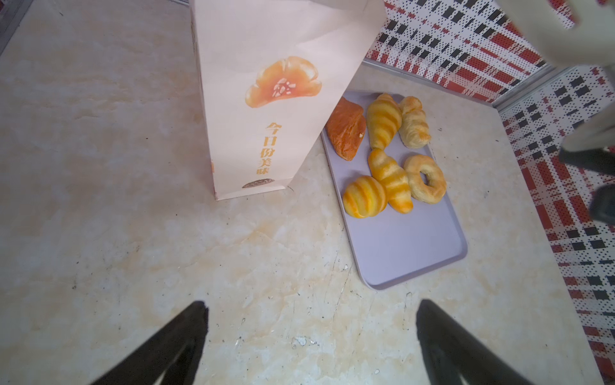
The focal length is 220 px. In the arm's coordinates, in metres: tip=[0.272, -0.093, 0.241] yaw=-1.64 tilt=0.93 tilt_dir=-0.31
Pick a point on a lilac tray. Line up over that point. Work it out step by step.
Lilac tray: pixel (416, 260)
Where the gripper would land: (256, 302)
Offset right in the picture ≈ 0.286 m
Offset up in the picture ≈ 0.063 m
Picture right, in the arm's axes = (cos(yaw), sin(yaw)) = (cos(-1.64), sin(-1.64)) = (-0.069, -0.998)
Picture up, in the arm's axes = (-sin(yaw), cos(yaw)) = (0.998, -0.069)
Move = offset right * picture right + offset up * picture up = 0.286 * (-0.069, -0.998) + 0.063 * (0.998, -0.069) = (0.043, -0.290) m
Goal = tip + move = (0.272, -0.093) + (0.043, -0.290) = (0.315, -0.383) m
Length of the move = sqrt(0.043^2 + (-0.290)^2) = 0.293 m
Lined up before moving (within 0.02 m)? 0.293 >= 0.02, so no
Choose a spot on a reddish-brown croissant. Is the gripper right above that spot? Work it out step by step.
Reddish-brown croissant: pixel (347, 129)
Where the gripper would land: (256, 302)
Offset right in the picture ≈ 0.132 m
Offset up in the picture ≈ 0.269 m
Picture right, in the arm's axes = (cos(yaw), sin(yaw)) = (cos(-1.64), sin(-1.64)) = (-0.069, -0.998)
Picture up, in the arm's axes = (-sin(yaw), cos(yaw)) = (0.998, -0.069)
Move = offset right * picture right + offset up * picture up = 0.132 * (-0.069, -0.998) + 0.269 * (0.998, -0.069) = (0.259, -0.150) m
Goal = tip + move = (0.272, -0.093) + (0.259, -0.150) = (0.531, -0.243) m
Length of the move = sqrt(0.259^2 + (-0.150)^2) = 0.299 m
Lined up (within 0.02 m)? 0.299 >= 0.02, so no
